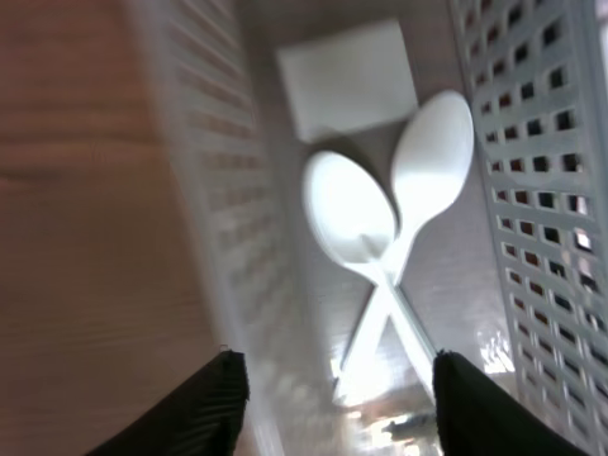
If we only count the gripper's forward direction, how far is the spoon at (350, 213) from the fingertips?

4.6 inches.

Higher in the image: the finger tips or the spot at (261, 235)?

The spot at (261, 235).

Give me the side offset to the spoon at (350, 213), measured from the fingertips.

Right by 0.3 inches.

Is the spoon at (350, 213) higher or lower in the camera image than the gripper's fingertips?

Higher.

